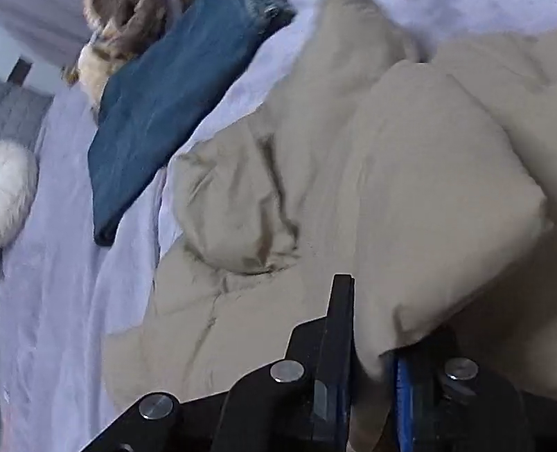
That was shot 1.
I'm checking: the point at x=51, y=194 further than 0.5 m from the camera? Yes.
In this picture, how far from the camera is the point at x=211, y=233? 0.32 m.
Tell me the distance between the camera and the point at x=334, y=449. The point at x=334, y=449 sits about 0.07 m away.
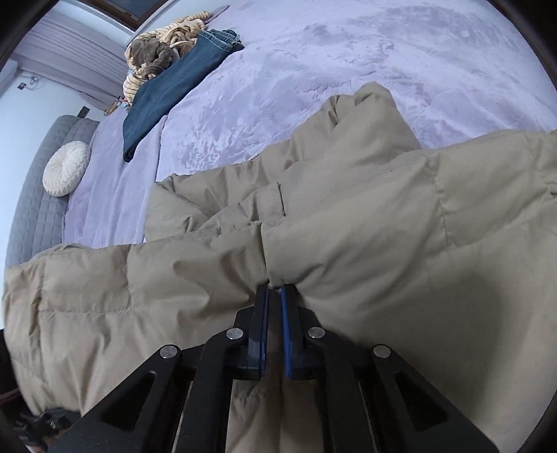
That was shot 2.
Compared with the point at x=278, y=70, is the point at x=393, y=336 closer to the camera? Yes.
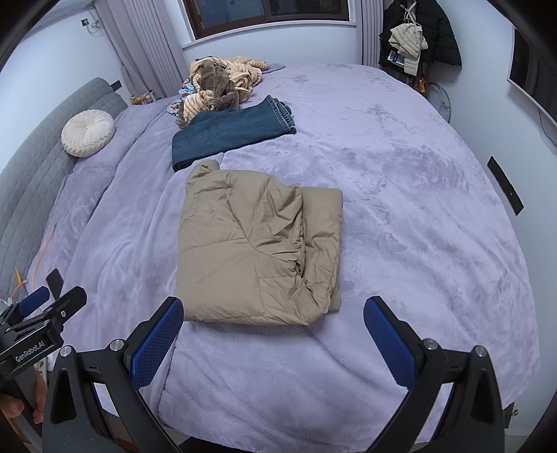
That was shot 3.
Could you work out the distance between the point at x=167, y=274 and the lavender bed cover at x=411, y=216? Estimated: 0.55 m.
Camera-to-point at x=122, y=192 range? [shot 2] Close to 0.42 m.
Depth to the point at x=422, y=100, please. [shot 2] It's roughly 0.13 m from the lens.
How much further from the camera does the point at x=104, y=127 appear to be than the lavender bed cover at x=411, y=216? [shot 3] Estimated 0.45 m.
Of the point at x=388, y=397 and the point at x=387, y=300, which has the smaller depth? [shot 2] The nearer one is the point at x=388, y=397.
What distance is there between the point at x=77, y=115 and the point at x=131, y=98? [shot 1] 0.75 m
